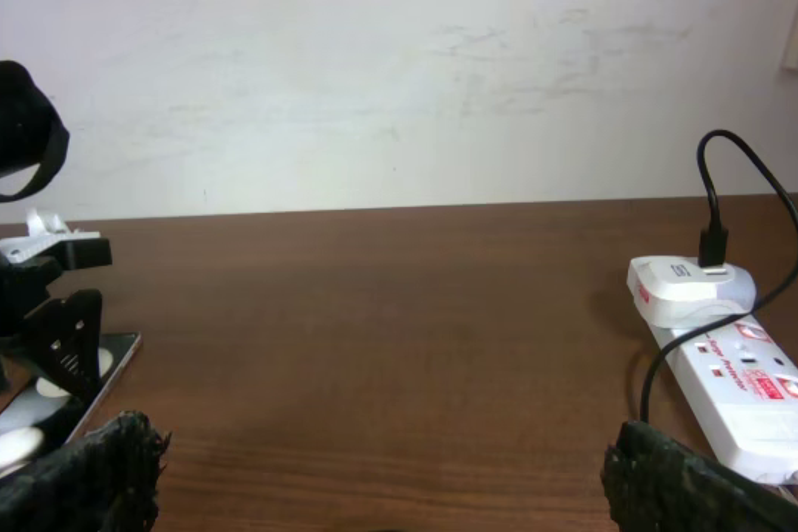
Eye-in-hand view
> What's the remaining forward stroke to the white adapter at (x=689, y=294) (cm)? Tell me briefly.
Approx. 20.9 centimetres.
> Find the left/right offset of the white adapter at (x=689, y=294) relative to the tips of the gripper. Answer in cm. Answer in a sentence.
That's 19.9 centimetres to the right.
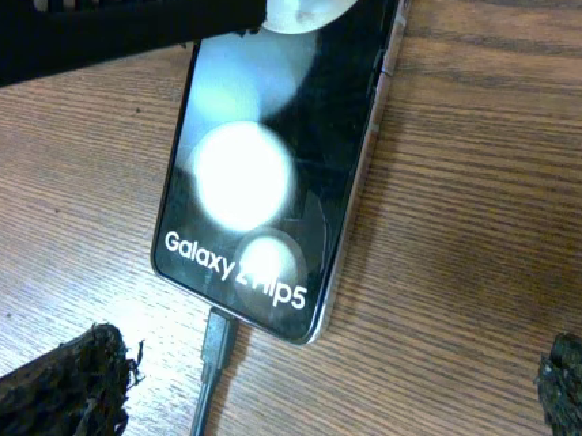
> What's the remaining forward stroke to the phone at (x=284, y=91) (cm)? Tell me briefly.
Approx. 6.3 centimetres.
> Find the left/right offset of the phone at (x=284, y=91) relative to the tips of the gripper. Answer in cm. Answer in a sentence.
That's 1.7 centimetres to the left.
